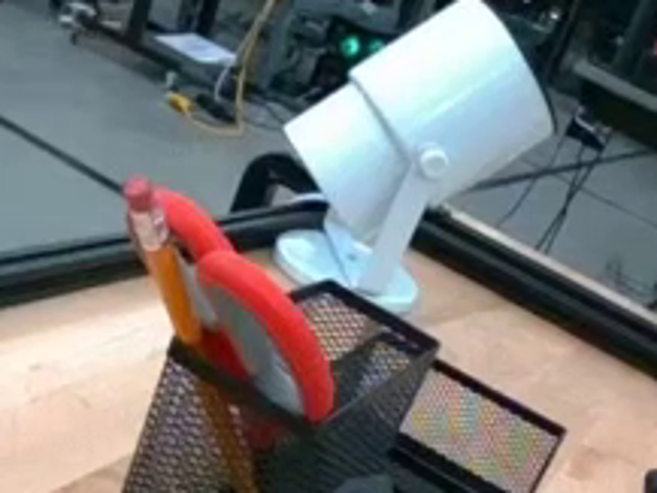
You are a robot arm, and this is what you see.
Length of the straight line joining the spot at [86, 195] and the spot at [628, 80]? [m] I get 1.80 m.
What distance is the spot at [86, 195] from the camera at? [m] Roughly 2.81 m from the viewpoint.
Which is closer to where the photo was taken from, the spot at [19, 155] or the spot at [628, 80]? The spot at [628, 80] is nearer the lens.
